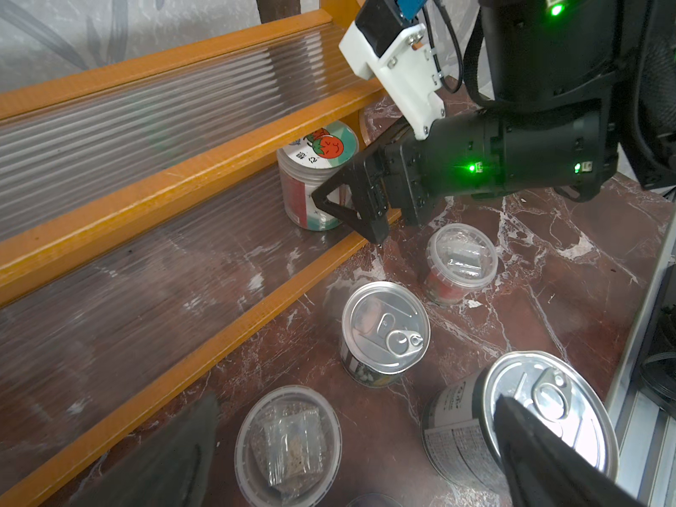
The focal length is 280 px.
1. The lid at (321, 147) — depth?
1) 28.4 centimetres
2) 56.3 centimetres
1)
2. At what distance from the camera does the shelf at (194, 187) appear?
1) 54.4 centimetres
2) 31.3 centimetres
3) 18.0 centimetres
3)
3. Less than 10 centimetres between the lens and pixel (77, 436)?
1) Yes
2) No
2)
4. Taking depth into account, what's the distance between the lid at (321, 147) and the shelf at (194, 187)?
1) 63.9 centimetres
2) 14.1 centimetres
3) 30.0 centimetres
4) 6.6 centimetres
2)
